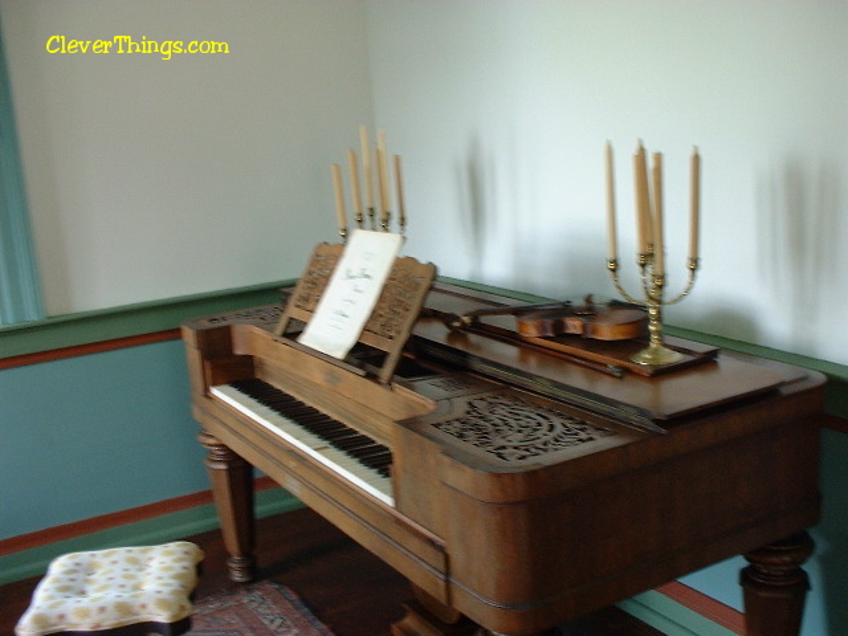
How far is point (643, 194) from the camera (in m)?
1.712
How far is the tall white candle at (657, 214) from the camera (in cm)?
171.4
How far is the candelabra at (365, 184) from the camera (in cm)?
268.9
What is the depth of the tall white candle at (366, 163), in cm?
262.6
